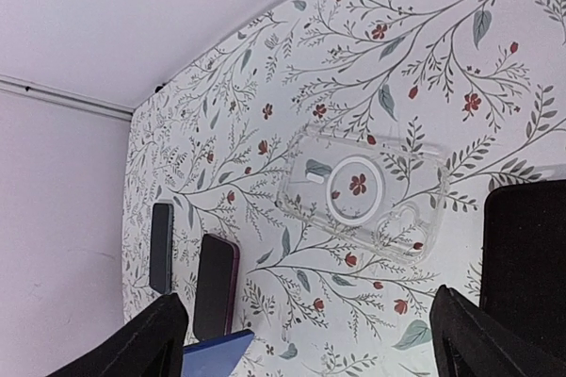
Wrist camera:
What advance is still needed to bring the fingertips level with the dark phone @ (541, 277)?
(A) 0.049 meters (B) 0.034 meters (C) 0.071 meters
(B) 0.034 meters
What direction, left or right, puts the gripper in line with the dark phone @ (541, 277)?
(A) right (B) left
(A) right
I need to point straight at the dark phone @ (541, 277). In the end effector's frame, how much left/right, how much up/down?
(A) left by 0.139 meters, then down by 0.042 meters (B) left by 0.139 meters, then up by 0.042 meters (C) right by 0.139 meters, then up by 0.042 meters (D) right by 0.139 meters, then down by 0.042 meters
(D) right by 0.139 meters, then down by 0.042 meters
